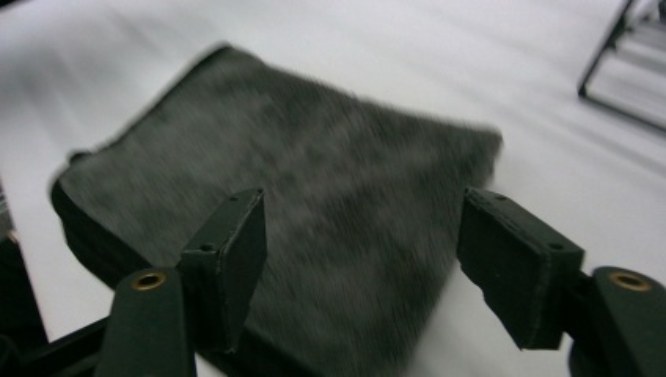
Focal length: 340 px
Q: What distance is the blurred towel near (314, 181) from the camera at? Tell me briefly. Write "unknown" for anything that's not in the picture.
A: That's 0.174 m.
